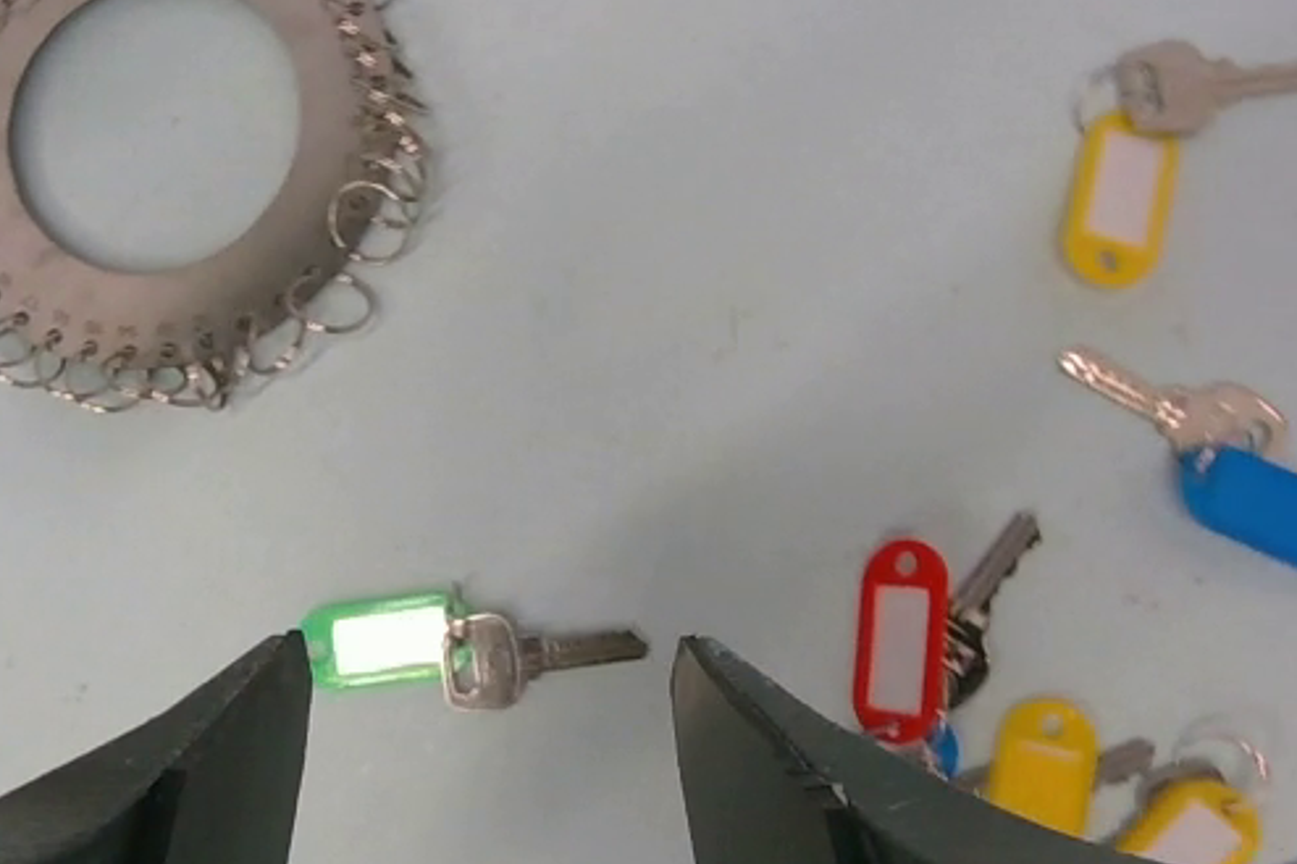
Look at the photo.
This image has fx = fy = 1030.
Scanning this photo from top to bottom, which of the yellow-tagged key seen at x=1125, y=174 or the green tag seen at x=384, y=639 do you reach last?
The green tag

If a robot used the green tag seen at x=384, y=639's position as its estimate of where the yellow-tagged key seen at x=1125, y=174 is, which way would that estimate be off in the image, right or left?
Left

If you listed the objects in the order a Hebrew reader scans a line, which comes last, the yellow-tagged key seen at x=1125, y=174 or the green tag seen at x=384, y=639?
The green tag

